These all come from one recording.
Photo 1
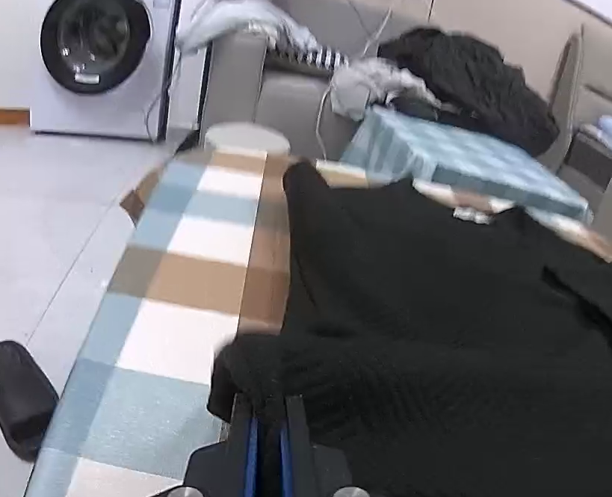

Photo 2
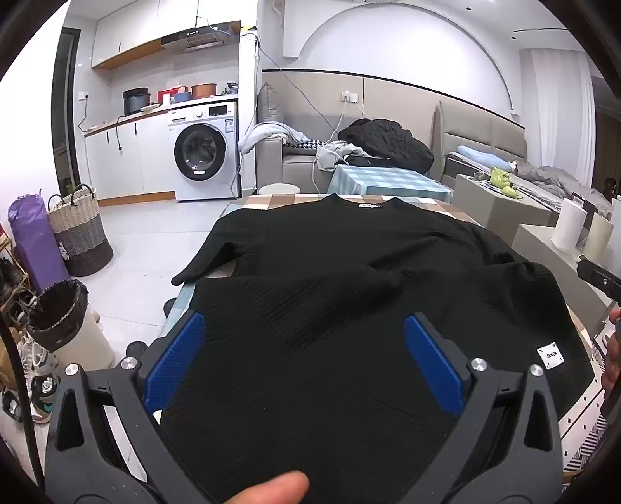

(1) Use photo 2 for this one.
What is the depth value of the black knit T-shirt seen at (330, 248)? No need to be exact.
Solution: 0.5 m
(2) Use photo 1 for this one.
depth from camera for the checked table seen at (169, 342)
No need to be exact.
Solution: 0.3 m
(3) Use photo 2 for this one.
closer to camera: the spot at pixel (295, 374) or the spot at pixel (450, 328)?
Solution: the spot at pixel (295, 374)
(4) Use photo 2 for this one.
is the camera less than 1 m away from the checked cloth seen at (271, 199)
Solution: yes
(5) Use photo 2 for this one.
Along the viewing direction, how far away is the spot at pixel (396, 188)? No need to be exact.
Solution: 1.4 m
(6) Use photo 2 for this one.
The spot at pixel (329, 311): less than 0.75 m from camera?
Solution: yes
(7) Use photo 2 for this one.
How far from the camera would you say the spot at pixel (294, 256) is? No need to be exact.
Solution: 0.5 m
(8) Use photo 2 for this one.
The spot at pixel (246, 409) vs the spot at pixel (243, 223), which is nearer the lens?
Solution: the spot at pixel (246, 409)
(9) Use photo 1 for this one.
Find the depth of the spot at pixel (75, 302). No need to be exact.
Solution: 1.1 m
